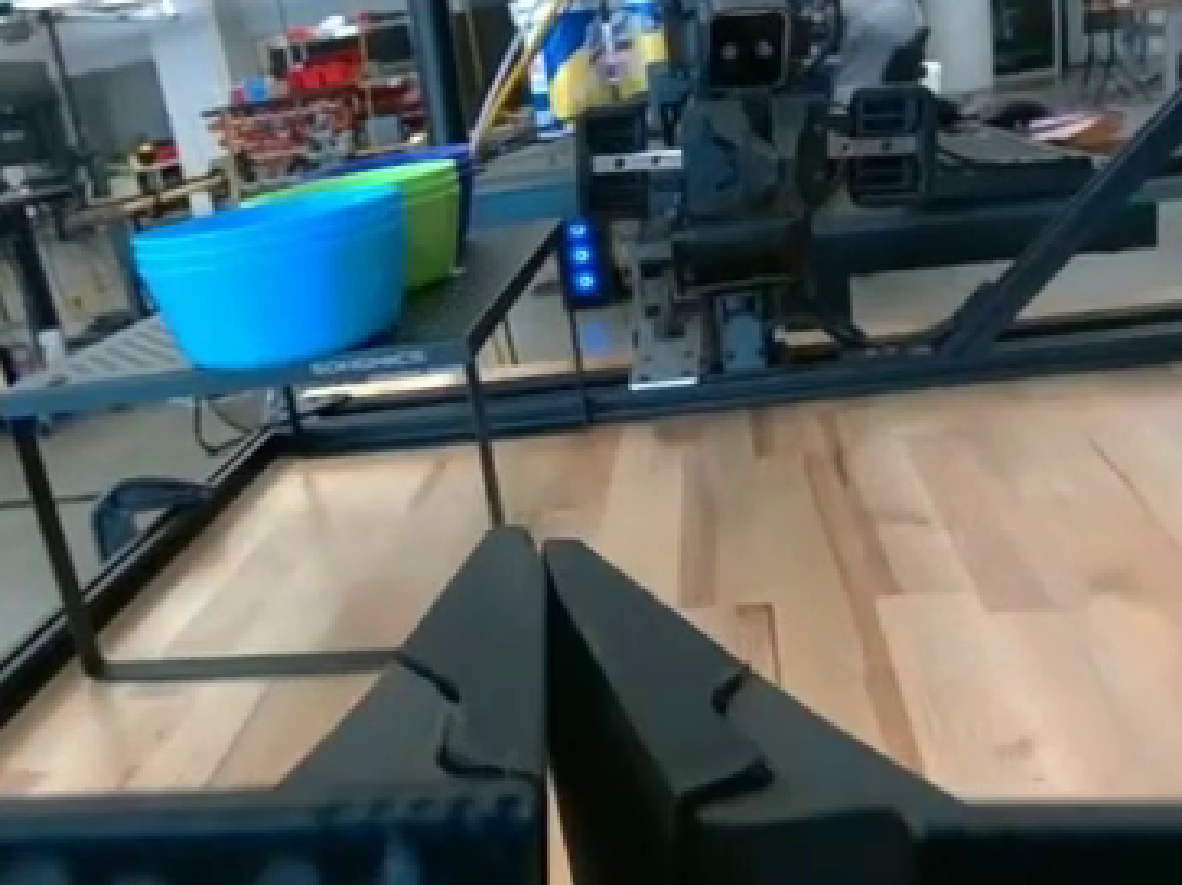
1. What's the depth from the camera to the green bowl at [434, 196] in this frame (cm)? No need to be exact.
About 54 cm.
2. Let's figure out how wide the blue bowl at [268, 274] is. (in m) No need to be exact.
It's about 0.07 m across.
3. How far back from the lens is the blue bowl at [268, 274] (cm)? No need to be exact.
About 43 cm.
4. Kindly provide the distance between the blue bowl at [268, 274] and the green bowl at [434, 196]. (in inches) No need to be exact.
About 5 in.
